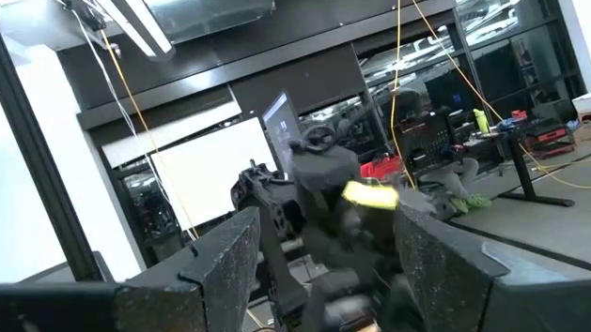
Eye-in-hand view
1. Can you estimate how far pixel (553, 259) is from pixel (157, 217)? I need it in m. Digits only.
3.706
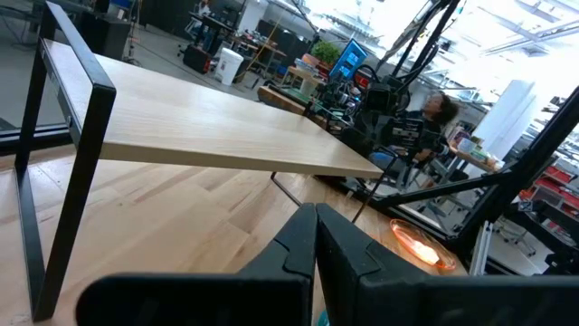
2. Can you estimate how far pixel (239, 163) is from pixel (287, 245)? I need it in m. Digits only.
0.186
